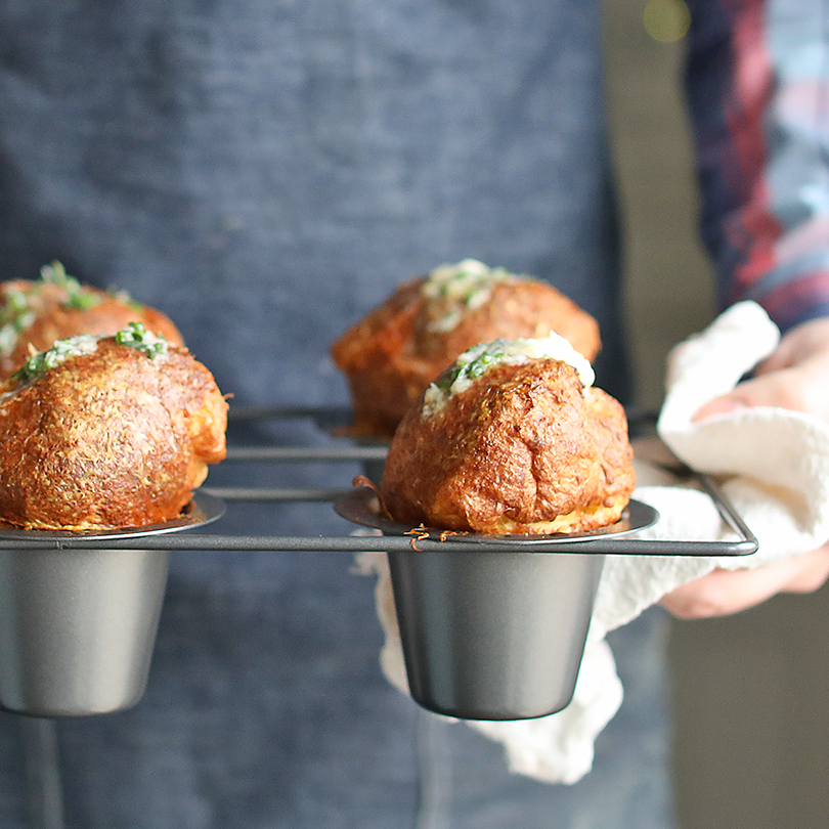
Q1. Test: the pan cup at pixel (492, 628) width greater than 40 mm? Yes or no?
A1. yes

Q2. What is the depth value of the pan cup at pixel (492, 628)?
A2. Looks like 44.4 cm.

